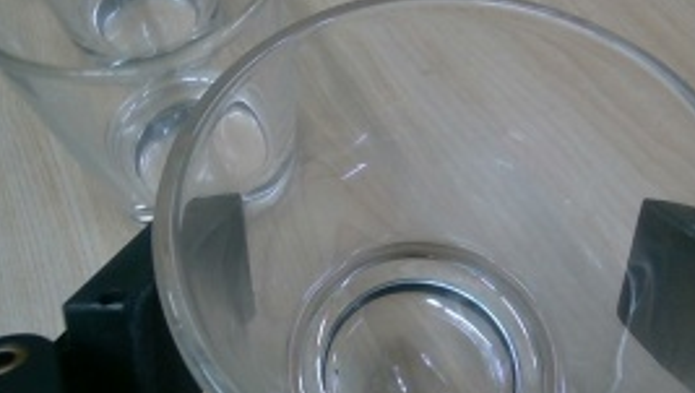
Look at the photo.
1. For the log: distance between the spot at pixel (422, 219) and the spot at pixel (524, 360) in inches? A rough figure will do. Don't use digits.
Two inches.
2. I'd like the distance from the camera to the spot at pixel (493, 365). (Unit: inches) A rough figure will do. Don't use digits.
Six inches.
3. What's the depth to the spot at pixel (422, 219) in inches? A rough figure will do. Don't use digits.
Six inches.
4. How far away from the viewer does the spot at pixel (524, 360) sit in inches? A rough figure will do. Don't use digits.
Six inches.
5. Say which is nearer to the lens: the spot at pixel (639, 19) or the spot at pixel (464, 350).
The spot at pixel (464, 350).
